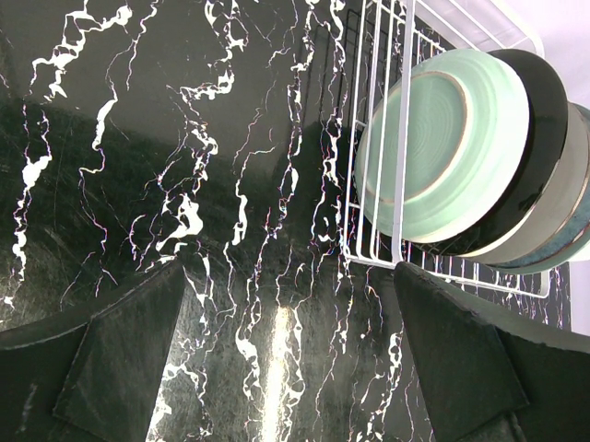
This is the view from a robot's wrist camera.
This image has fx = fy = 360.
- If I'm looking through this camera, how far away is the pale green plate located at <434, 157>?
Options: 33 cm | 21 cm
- 33 cm
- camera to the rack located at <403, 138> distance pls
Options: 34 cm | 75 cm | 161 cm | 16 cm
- 34 cm
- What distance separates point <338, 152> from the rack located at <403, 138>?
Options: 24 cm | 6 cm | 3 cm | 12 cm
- 12 cm
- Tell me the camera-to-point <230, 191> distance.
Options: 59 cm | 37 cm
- 37 cm
